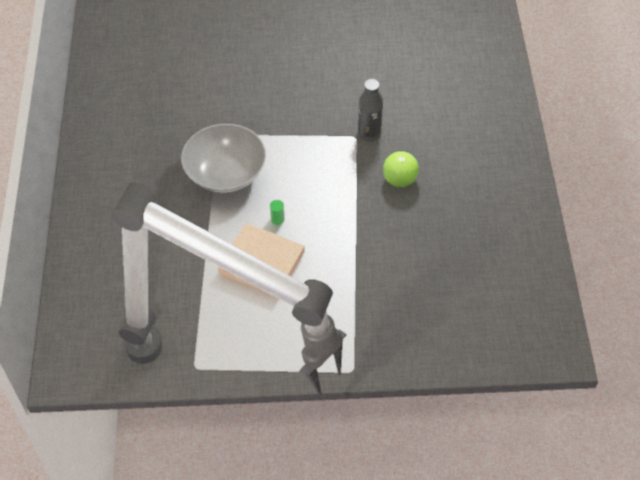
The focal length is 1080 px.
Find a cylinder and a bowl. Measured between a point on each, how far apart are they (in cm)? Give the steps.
Cylinder: at (277, 212), depth ≈ 228.8 cm
Bowl: at (224, 157), depth ≈ 242.8 cm
Gap in the image plane ≈ 17.8 cm
Depth gap = 242.8 − 228.8 = 14.0 cm
Total distance = √(gap in the image plane² + depth gap²) = √(17.8² + 14.0²) = 22.6 cm
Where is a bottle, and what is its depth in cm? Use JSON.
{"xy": [370, 112], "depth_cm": 237.9}
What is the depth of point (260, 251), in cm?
225.6
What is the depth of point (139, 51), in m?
2.627
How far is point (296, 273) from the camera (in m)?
2.253
